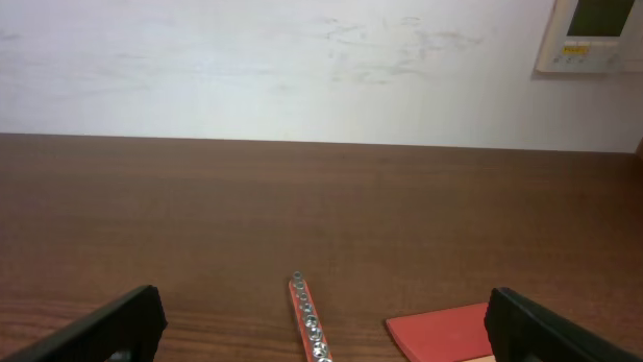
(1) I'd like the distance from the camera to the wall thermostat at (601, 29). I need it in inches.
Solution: around 20.4 in
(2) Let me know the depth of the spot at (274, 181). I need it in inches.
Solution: around 19.8 in
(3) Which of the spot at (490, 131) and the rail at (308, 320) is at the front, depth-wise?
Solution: the rail at (308, 320)
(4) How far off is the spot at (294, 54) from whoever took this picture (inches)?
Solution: around 21.9 in
